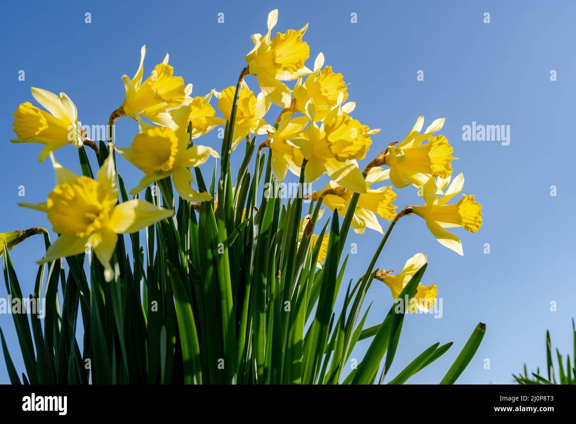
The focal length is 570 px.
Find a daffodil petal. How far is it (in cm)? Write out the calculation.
Location: (136, 216)
Edge pixels: (109, 221), (173, 210)
Span in pixels = sqrt((173 - 109)^2 + (221 - 210)^2) = 65 px
True span: about 3.8 cm
Depth = focal length * true span / span in pixels = 570 * 3.8 / 65 = 33.3 cm
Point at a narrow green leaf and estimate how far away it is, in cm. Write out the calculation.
Location: (465, 355)
Edge pixels: (446, 383), (485, 324)
Span in pixels = sqrt((485 - 446)^2 + (383 - 324)^2) = 71 px
True span: about 5.7 cm
Depth = focal length * true span / span in pixels = 570 * 5.7 / 71 = 45.8 cm
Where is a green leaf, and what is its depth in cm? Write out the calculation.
Location: (186, 330)
Edge pixels: (170, 264), (196, 383)
Span in pixels = sqrt((196 - 170)^2 + (383 - 264)^2) = 122 px
True span: about 8.3 cm
Depth = focal length * true span / span in pixels = 570 * 8.3 / 122 = 38.8 cm
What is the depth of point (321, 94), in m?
0.455
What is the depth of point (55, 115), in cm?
41.6
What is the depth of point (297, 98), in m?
0.449
